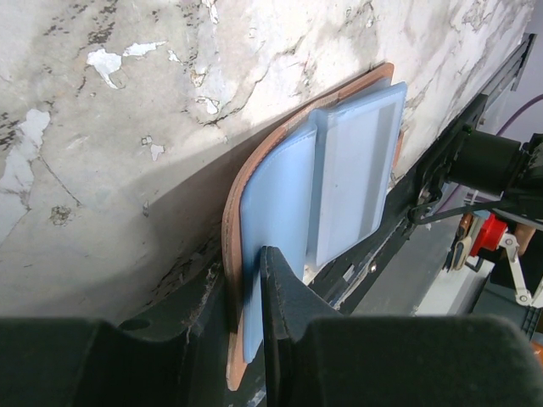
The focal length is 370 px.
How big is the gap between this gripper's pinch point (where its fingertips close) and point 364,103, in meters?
0.081

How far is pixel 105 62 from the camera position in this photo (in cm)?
8.5

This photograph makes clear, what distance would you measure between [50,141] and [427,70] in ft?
0.847

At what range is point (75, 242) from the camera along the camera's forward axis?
0.316 feet

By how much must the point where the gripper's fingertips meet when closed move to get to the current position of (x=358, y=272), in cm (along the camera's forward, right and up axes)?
(17.7, 8.6, -4.1)

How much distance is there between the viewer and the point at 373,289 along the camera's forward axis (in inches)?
15.97

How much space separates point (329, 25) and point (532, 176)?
30.7 centimetres

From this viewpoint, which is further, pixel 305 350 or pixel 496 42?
pixel 496 42

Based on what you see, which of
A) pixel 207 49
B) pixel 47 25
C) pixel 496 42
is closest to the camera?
pixel 47 25

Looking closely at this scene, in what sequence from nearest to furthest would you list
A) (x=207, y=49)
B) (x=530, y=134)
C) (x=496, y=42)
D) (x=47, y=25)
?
1. (x=47, y=25)
2. (x=207, y=49)
3. (x=496, y=42)
4. (x=530, y=134)

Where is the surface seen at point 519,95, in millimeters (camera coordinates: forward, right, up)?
(622, 420, 183)

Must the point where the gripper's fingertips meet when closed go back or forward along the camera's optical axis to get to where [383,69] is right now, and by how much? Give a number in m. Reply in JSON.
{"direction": "forward", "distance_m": 0.047}

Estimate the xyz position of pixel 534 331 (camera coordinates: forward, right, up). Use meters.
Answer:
(2.368, 1.711, -0.830)

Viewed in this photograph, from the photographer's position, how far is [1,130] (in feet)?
0.241

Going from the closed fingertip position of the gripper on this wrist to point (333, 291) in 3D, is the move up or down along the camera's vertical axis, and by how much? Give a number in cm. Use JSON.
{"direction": "down", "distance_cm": 5.0}

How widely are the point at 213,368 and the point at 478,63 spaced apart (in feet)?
1.363

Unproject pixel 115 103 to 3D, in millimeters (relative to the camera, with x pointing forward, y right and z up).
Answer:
(90, -39, 25)

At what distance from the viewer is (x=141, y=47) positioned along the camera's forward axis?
9.0cm

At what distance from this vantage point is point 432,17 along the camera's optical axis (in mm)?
233

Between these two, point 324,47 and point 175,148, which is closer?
point 175,148

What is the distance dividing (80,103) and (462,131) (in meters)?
0.413

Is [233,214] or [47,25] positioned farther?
[233,214]

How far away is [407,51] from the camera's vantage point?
0.223 metres

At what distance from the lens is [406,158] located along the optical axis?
314 millimetres

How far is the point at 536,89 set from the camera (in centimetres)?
60.1

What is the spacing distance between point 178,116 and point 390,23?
0.140m

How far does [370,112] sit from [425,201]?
26.5 centimetres
